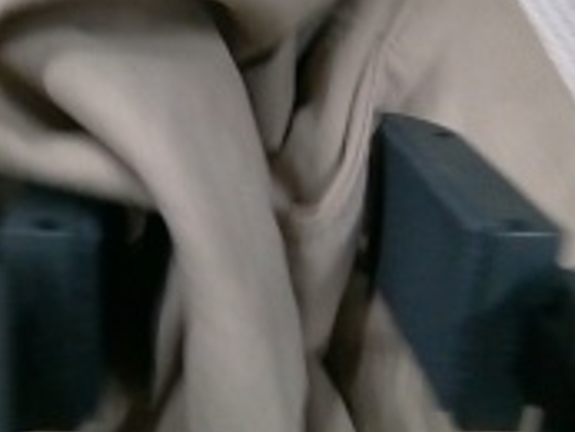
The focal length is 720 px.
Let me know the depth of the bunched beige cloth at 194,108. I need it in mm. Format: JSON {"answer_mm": 79}
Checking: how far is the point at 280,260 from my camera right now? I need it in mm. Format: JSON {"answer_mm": 85}
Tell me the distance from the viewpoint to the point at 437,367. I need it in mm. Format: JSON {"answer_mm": 86}
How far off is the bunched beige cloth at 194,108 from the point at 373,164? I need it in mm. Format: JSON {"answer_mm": 32}
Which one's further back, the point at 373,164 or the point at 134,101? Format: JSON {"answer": "point at 373,164"}
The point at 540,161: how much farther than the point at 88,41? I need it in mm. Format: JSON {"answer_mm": 45}
